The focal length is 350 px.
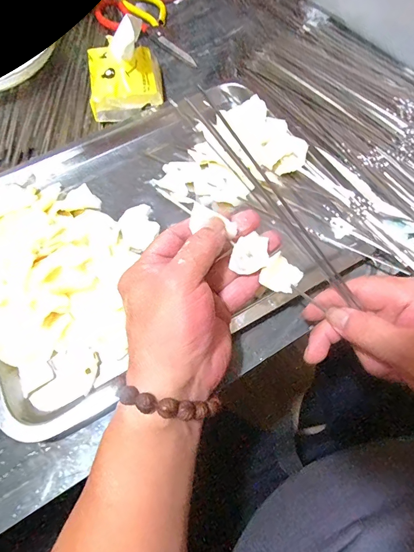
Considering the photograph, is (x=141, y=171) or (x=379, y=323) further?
(x=141, y=171)

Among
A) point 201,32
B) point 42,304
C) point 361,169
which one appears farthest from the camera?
point 201,32

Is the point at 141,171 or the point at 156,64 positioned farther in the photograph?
the point at 156,64

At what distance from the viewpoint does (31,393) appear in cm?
29.2

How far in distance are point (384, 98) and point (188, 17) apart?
1.068 ft

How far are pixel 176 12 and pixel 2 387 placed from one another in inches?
22.70

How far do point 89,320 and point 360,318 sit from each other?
22.9cm

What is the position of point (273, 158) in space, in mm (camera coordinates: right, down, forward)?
(72, -127, 372)

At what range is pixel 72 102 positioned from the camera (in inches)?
17.50

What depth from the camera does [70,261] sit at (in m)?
0.32

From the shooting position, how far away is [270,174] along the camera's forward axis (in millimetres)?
368

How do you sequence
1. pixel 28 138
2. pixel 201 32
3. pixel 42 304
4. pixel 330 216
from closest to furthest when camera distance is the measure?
pixel 42 304
pixel 330 216
pixel 28 138
pixel 201 32

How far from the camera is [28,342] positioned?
302 mm

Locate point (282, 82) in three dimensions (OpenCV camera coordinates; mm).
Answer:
(97, -249, 444)

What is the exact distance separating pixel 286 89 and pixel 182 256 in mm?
325

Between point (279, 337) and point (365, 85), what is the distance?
0.34 m

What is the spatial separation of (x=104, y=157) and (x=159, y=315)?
267 millimetres

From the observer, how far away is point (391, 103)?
405 mm

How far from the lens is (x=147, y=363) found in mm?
220

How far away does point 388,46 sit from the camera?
48.5cm

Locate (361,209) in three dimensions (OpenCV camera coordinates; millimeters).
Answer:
(153, -66, 342)

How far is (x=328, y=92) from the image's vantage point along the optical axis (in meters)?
0.43

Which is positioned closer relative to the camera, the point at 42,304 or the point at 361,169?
the point at 42,304
